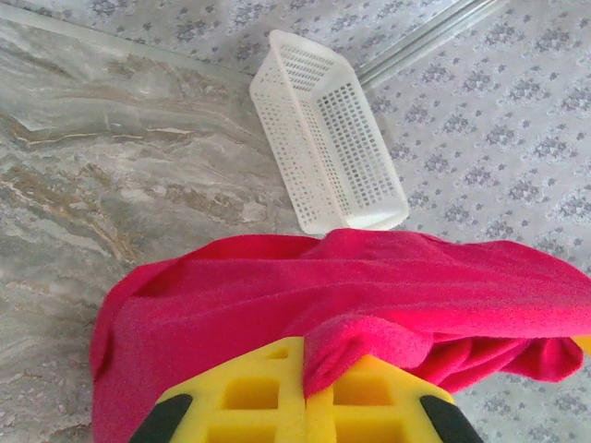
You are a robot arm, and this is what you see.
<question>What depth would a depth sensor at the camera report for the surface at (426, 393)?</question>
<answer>The depth is 2.5 inches.</answer>
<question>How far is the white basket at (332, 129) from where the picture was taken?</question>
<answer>Maybe 29.9 inches.</answer>
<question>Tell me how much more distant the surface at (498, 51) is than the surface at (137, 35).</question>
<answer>About 7.3 inches further away.</answer>
